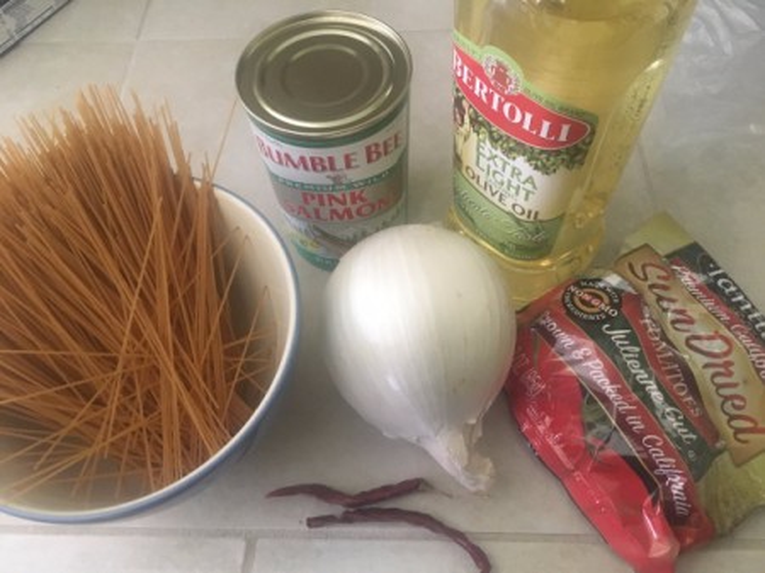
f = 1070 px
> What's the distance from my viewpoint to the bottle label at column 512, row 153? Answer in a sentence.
It's 459 millimeters away.
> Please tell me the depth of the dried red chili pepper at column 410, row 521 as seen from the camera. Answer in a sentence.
It's 464 millimeters away.
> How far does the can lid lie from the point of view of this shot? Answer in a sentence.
It's 474 millimeters away.
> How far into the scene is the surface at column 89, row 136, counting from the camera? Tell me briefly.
Approximately 450 millimeters.
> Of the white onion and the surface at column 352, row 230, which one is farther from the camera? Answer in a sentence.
It would be the surface at column 352, row 230.
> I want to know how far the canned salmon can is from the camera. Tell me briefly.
450 millimeters.
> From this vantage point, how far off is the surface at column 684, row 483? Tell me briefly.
Close to 444 millimeters.
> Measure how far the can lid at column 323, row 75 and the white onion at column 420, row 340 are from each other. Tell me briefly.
About 131 millimeters, straight-line.
